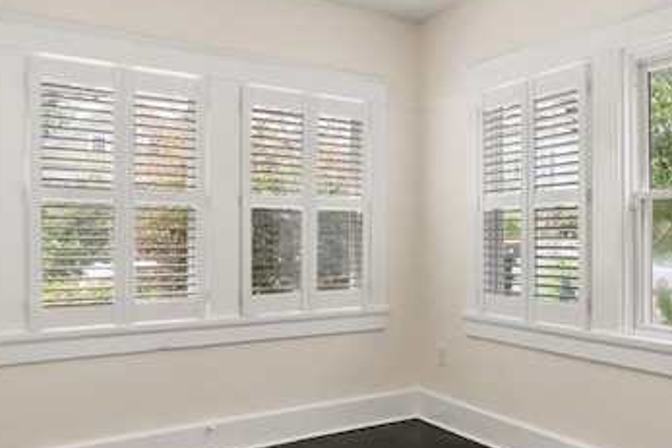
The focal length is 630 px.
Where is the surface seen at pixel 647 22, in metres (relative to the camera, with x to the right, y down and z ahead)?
(1.50, -0.97, 2.87)

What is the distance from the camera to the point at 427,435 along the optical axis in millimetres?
4093

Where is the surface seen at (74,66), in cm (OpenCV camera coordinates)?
(-133, -82, 359)

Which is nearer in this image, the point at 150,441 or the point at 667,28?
the point at 667,28

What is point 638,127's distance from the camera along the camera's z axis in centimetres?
302

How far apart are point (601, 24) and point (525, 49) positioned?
549mm

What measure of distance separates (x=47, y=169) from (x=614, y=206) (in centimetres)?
291

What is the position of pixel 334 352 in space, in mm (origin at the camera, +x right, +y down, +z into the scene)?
(4, 860, 4292)

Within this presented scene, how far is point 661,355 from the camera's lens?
2779 millimetres

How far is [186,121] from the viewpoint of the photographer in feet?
12.6

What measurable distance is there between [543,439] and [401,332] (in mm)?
1381

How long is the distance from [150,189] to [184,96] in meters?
0.57

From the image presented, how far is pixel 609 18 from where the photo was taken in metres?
3.07

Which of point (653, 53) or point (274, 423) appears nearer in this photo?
point (653, 53)

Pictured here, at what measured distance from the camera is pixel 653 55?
292 cm

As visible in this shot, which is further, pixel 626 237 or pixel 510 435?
pixel 510 435

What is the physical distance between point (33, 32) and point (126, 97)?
1.68 feet

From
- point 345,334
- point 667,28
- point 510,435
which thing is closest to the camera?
point 667,28

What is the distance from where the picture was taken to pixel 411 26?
15.1 feet

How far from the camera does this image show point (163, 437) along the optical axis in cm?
376

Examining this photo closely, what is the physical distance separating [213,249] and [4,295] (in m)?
1.04

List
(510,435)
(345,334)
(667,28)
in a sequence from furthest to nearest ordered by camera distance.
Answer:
(345,334) → (510,435) → (667,28)

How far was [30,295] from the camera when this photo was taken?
11.5 ft
